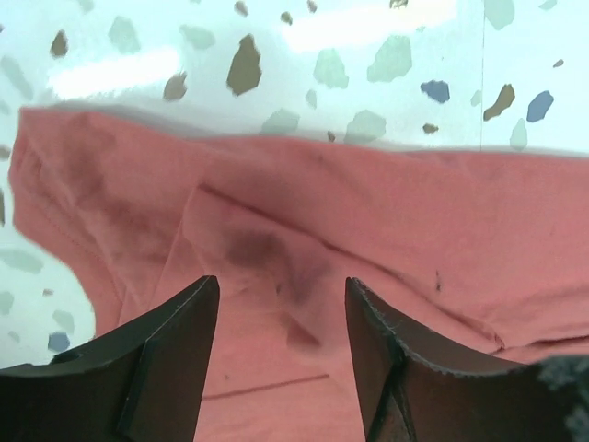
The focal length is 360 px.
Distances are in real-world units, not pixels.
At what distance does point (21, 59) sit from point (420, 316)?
0.228 meters

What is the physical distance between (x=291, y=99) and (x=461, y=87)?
0.083m

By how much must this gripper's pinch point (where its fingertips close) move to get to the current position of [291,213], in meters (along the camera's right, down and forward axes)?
(0.004, -0.030, 0.024)

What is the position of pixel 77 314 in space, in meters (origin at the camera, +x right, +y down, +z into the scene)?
(-0.126, 0.051, 0.202)

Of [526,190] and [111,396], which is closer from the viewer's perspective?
[111,396]

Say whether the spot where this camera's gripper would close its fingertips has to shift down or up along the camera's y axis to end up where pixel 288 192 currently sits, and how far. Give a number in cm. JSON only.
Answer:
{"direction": "up", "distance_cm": 3.9}

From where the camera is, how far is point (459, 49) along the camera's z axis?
165 mm

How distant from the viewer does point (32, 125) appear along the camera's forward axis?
5.64 inches

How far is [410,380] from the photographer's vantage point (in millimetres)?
65

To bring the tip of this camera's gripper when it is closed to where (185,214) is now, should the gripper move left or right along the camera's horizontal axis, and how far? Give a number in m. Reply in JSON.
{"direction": "left", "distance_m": 0.043}

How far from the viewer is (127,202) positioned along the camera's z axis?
0.163m

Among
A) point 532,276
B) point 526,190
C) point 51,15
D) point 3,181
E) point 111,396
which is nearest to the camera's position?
point 111,396

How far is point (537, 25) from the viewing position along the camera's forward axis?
0.164m

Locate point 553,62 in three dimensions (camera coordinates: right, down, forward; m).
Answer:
(0.123, -0.079, 0.172)

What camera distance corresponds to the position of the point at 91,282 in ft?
0.629

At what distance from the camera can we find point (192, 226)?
16.1 cm

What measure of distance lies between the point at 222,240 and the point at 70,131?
3.01 inches

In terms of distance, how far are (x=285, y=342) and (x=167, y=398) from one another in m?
0.136

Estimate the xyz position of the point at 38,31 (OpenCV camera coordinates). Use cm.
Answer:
(-10.7, -7.9, 14.5)

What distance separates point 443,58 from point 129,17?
0.456 ft

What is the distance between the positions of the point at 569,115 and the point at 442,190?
7.9 cm

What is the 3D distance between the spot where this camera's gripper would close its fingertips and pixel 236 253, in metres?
0.033

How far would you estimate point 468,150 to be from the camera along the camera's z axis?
0.186m

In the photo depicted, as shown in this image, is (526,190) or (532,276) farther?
(532,276)

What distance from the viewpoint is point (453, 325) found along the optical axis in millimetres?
211

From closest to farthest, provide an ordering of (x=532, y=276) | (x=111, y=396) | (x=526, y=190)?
(x=111, y=396)
(x=526, y=190)
(x=532, y=276)
